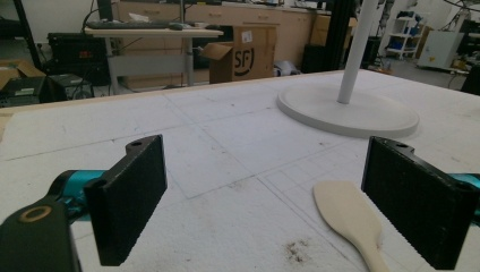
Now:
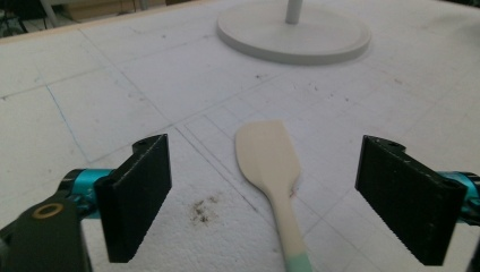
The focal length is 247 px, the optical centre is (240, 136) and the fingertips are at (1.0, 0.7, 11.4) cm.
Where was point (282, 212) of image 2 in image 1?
[373, 260]
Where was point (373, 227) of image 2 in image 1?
out of view
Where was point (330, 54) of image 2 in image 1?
[384, 131]
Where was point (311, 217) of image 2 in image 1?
[402, 271]
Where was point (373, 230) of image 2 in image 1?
out of view
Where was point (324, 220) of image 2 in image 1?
out of view
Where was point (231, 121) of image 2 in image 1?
[306, 178]
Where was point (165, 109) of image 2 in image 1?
[245, 162]
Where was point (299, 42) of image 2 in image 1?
[353, 118]
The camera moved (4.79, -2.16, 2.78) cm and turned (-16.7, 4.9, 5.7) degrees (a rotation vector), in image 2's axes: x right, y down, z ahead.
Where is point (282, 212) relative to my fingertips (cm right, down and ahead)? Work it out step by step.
Same point in image 1: (373, 260)
Lens distortion: small
Corrected for the turn = (373, 260) rotated by (16.7, -4.9, -5.7) degrees = (344, 166)
Disparity in x = 344 - 282 = 62 px
Pixels from centre = 344 - 240 = 104 px
Depth = (focal length * move right - pixels from centre * move ahead) / disparity = (247 * 4.79 - 104 * 2.78) / 62 = (1183.13 - 289.12) / 62 = 894.01 / 62 = 14.4 cm
Right of the camera = (x - centre x) * depth / focal length = (282 - 240) * 14.4 / 247 = 2.4 cm
Down from the camera = (y - centre y) * depth / focal length = (212 - 136) * 14.4 / 247 = 4.4 cm
Offset = (right, down, depth) - fingertips = (2.4, 4.4, 14.4) - (1.0, 0.7, 11.4) = (1.4, 3.7, 3.0) cm
Is that point where the fingertips would close? no
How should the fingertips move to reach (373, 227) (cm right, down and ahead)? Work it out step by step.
Same point in image 1: out of view, so can't triangulate
Depth by eye ≈ 13.9 cm
Right of the camera = (x - centre x) * depth / focal length = (373 - 240) * 13.9 / 247 = 7.5 cm
Down from the camera = (y - centre y) * depth / focal length = (227 - 136) * 13.9 / 247 = 5.1 cm
Offset = (right, down, depth) - fingertips = (7.5, 5.1, 13.9) - (1.0, 0.7, 11.4) = (6.5, 4.4, 2.5) cm
Is that point where the fingertips would close? no
